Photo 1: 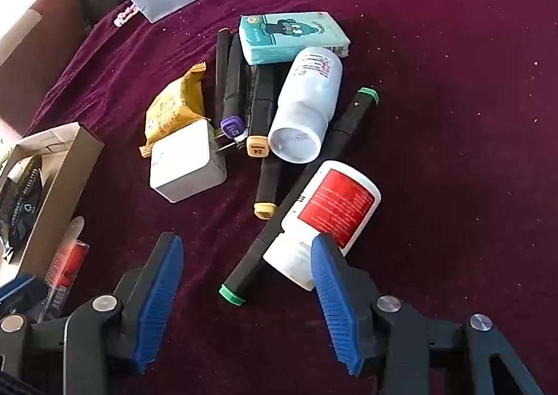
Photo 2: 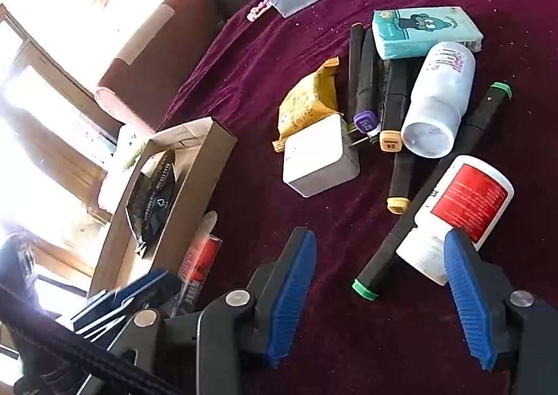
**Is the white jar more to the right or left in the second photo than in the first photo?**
Right.

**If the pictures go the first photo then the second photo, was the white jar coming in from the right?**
No.

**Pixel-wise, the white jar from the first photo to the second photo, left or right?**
Right.

